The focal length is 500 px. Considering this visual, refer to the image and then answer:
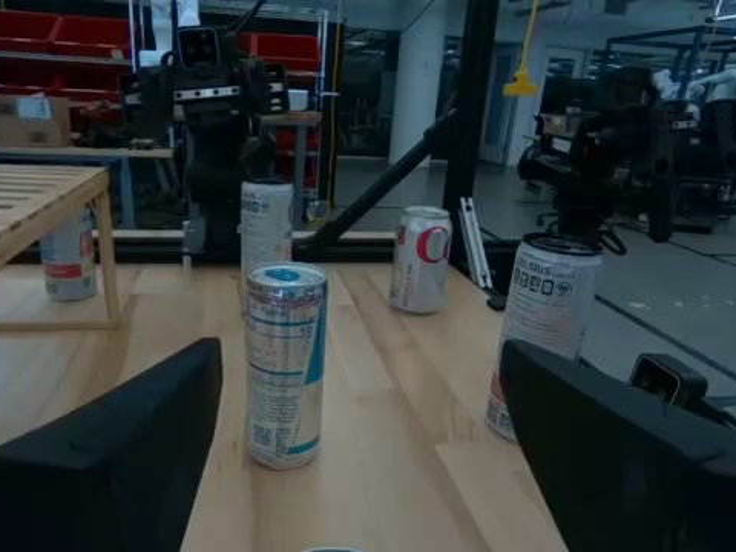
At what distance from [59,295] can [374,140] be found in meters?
4.26

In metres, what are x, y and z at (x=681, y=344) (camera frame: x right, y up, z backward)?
(1.697, -0.372, -2.821)

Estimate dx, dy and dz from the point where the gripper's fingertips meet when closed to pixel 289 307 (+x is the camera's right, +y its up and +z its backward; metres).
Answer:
(-0.050, 0.001, -0.191)

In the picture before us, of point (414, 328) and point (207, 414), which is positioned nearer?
point (207, 414)

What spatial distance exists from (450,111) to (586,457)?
0.73 m

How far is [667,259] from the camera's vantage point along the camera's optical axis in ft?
14.63

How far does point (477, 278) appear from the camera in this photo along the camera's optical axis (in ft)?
2.48

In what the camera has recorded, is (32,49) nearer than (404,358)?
No

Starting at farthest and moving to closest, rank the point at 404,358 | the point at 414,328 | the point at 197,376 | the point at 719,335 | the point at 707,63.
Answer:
the point at 707,63 → the point at 719,335 → the point at 414,328 → the point at 404,358 → the point at 197,376

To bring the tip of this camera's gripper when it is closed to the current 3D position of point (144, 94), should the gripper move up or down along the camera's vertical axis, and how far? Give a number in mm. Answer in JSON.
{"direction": "up", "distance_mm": 216}

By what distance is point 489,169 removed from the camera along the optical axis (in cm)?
545.1

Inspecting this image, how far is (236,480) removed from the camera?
325 millimetres

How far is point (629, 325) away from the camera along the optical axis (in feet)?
9.80

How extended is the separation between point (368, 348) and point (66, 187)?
1.035ft

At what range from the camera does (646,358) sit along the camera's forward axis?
17.45 inches

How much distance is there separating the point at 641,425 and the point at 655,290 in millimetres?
4103

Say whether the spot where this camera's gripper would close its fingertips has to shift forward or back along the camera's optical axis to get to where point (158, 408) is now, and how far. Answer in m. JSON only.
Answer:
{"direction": "back", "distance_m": 0.042}

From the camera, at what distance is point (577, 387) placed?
87mm

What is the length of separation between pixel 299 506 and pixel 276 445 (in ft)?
0.14

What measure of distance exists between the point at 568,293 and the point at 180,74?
46.3 cm

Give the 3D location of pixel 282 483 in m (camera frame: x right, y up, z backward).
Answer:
(-0.058, -0.139, -0.327)

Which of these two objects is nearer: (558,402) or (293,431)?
(558,402)

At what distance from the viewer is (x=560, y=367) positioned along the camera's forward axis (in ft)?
0.31

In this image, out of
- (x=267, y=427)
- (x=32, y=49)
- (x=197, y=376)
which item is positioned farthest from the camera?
(x=32, y=49)

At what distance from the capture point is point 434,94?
14.920 ft

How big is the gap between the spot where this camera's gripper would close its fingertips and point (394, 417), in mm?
320

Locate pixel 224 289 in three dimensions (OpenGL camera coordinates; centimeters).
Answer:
(-19.0, -1.7, -64.1)
